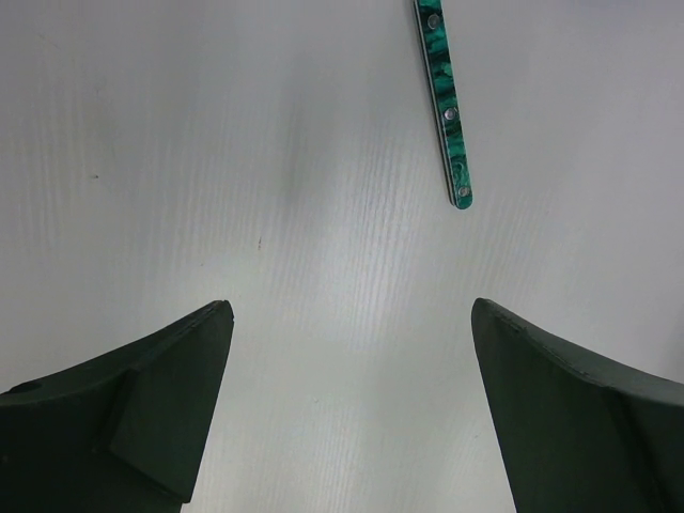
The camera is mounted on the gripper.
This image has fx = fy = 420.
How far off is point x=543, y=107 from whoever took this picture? 0.244m
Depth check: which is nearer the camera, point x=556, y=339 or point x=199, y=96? point x=556, y=339
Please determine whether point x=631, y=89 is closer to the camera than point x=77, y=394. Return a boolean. false
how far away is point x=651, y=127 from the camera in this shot 0.268m
